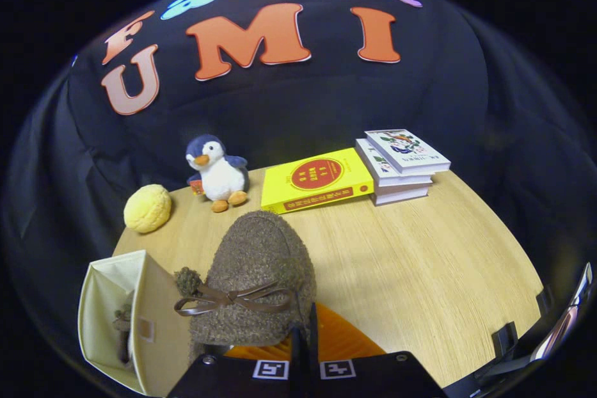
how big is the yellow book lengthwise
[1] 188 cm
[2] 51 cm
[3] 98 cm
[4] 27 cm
4
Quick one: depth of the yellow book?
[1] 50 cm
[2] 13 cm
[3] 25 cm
1
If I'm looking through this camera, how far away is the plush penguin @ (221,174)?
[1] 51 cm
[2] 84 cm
1
